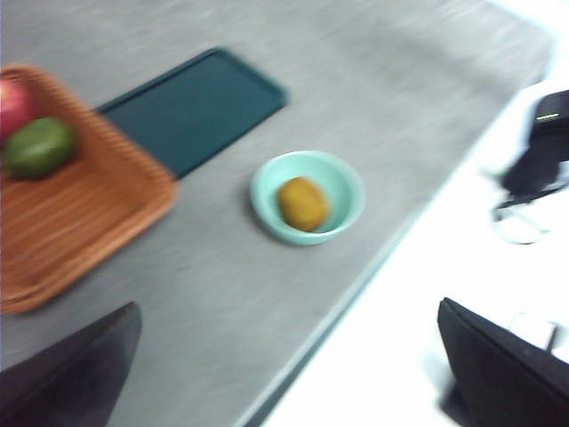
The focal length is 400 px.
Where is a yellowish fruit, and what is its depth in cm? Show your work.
Position in the image: (302, 203)
Edge pixels: (286, 182), (318, 227)
Apparent span = √((318 - 286)² + (227 - 182)²) = 55 px
Physical span ≈ 6.3 cm
Distance = focal length · physical span / apparent span = 400 · 6.3 / 55 = 45.8 cm
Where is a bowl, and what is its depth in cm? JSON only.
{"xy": [347, 182], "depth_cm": 49.4}
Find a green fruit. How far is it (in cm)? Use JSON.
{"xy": [38, 147], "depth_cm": 43.4}
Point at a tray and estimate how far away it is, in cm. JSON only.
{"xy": [191, 110], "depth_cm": 57.2}
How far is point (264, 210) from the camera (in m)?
0.47
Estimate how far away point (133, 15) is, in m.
0.69
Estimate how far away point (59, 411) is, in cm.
8.6
